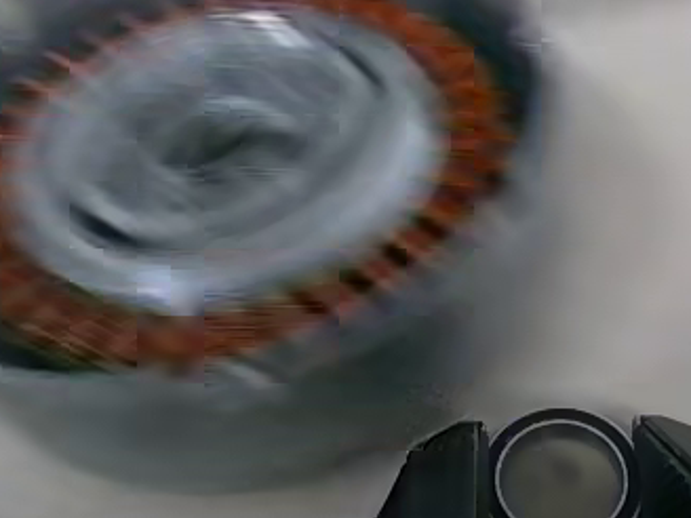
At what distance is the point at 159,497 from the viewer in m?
0.115

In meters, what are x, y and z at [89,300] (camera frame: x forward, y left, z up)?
(0.109, 0.031, -0.005)

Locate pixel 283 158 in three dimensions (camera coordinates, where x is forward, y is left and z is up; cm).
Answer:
(11.8, 0.8, 1.3)

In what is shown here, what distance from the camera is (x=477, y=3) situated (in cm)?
12.5

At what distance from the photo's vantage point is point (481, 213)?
0.342ft

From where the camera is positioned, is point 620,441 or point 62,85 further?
point 62,85

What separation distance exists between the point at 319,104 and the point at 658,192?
54 mm

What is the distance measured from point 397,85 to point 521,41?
19mm

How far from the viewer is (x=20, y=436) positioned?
126 millimetres

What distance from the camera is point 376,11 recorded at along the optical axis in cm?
13.5

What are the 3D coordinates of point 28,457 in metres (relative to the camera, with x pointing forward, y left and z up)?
(0.123, 0.045, -0.029)

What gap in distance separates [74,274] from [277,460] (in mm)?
35

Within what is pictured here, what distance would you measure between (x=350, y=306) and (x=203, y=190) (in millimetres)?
30

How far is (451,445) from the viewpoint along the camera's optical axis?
0.270 feet

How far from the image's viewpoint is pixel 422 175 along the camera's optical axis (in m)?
0.111

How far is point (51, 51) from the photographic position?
0.144 metres

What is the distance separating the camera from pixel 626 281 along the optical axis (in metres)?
0.120

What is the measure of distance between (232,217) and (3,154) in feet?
0.132
